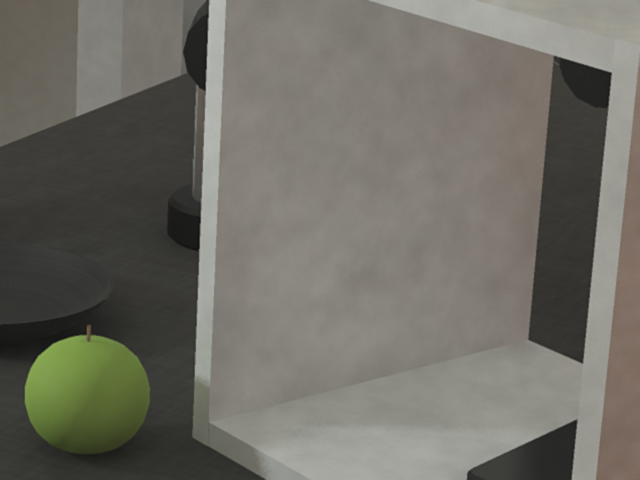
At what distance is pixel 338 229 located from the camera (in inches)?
54.89

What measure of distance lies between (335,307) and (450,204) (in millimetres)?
112

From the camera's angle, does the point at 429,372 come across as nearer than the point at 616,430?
No

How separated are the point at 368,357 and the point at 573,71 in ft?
1.011

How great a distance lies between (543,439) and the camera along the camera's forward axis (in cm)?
135.1

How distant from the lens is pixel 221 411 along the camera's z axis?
4.504 ft

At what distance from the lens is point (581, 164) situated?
6.740ft

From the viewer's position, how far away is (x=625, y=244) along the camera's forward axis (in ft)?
3.496

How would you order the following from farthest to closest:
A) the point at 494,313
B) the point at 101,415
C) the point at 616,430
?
1. the point at 494,313
2. the point at 101,415
3. the point at 616,430

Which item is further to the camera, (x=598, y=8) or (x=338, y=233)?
(x=338, y=233)

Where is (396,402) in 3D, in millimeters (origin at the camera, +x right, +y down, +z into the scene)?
(50, 107, 1417)

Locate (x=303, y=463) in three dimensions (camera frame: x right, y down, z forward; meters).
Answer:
(-0.010, 0.137, 1.316)

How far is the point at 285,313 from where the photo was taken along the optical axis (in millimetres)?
1385

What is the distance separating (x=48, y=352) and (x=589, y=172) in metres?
0.824

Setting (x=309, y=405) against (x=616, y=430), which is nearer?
(x=616, y=430)

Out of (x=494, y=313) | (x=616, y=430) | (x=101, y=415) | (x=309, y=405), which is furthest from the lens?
(x=494, y=313)

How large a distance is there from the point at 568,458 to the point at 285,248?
0.222 meters

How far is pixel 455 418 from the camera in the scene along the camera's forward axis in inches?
54.99

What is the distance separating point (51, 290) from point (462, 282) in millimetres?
323

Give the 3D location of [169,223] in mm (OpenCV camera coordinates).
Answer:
(-123, -14, 1761)

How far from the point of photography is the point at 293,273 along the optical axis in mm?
1380

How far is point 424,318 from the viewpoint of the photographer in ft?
4.819

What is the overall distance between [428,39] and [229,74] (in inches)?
6.38
